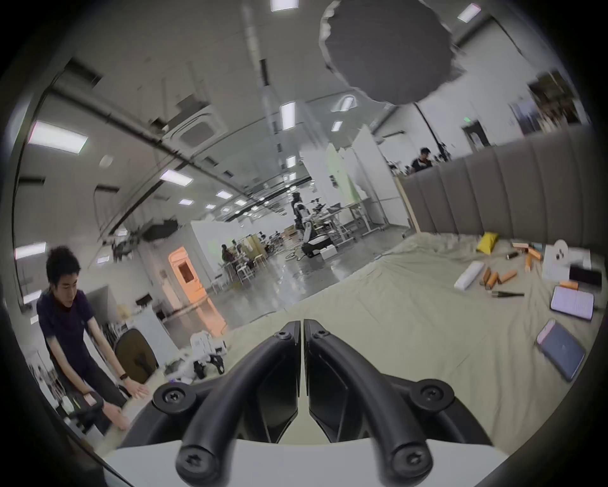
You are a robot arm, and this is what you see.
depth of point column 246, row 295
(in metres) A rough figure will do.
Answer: ~3.7 metres.
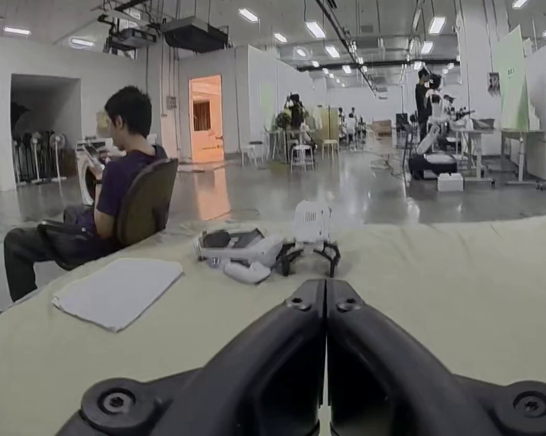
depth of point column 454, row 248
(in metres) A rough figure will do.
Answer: ~0.8 metres.
